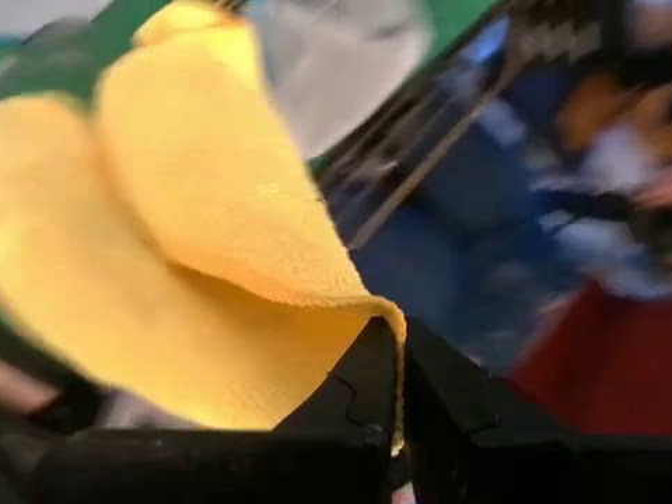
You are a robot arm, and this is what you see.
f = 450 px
From where the picture was taken, the point at column 556, row 353 is about 81.1 centimetres away.
Measured from the camera, the point at column 3, row 377 is 40.6 centimetres away.
Taking depth into account, the point at column 535, row 438 and the point at column 619, row 401 are 84.8 centimetres apart.
As the crow flies, the point at column 3, row 377 to the point at column 431, row 220 is 63.0 centimetres.
